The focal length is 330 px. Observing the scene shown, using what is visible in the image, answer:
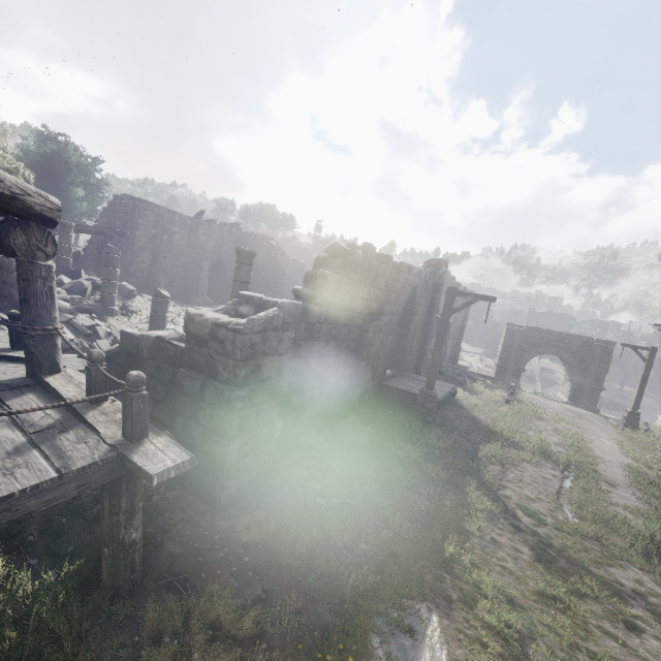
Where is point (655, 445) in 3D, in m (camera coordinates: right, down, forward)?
(14.99, 5.31, 15.25)

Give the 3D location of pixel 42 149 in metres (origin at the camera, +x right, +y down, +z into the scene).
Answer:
(-25.35, -15.97, 29.12)

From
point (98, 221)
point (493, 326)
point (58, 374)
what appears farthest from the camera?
point (493, 326)

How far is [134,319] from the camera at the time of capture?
14.0 m

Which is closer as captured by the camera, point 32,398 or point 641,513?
point 32,398

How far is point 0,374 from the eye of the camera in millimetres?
4922

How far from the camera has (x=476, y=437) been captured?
11.1m

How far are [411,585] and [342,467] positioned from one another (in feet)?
9.94

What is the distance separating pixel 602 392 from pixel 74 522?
6381 centimetres

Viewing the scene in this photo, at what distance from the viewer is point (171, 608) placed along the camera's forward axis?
3.66 m

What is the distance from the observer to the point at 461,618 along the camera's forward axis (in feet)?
13.9

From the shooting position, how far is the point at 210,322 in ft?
18.0

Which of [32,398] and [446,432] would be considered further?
[446,432]

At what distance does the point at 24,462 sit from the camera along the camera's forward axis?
10.7 feet

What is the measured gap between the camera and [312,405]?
8375 millimetres

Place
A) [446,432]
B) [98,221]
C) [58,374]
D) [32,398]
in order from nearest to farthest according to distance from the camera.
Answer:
[32,398], [58,374], [446,432], [98,221]

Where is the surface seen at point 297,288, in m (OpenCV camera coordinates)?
(-0.74, -0.95, 7.48)

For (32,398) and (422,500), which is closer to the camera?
(32,398)

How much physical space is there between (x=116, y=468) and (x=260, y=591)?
97.1 inches

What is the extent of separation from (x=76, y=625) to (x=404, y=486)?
5707 millimetres

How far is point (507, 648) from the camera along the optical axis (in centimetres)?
397

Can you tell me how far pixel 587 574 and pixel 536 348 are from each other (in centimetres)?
2580

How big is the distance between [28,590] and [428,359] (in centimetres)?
1958
